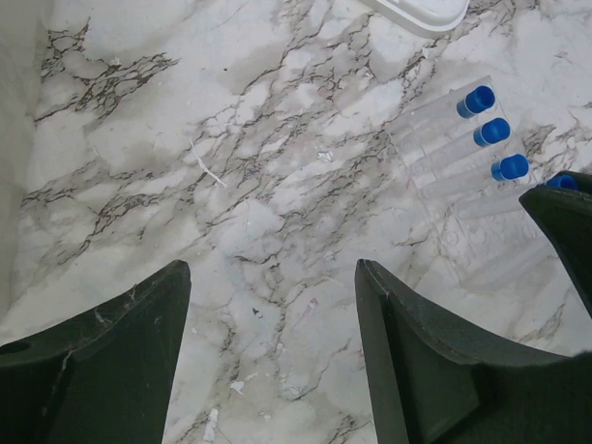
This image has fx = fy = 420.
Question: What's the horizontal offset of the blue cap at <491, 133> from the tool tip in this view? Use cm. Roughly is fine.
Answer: right: 11 centimeters

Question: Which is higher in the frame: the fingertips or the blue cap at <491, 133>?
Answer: the blue cap at <491, 133>

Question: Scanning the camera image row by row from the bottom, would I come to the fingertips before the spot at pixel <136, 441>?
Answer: no

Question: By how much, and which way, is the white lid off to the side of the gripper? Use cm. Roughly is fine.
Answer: right: 10 centimeters

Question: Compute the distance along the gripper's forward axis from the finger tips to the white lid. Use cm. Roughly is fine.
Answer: 24 centimeters

